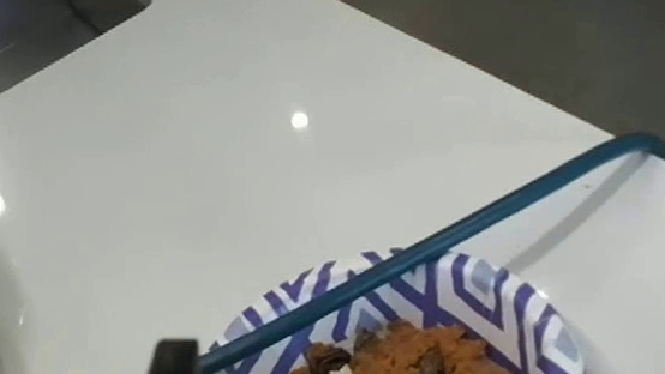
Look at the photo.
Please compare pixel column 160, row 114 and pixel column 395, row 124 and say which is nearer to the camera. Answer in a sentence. The closer one is pixel column 395, row 124.
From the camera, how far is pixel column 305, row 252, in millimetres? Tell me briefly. Around 437 mm.
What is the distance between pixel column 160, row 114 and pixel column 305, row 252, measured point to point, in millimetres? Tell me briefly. Straight line: 203 mm.
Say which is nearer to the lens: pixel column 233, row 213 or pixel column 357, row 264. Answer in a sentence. Pretty sure it's pixel column 357, row 264.
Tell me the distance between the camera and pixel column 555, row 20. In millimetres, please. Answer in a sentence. Its depth is about 2246 mm.
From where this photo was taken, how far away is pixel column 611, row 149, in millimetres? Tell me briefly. Approximately 388 mm.
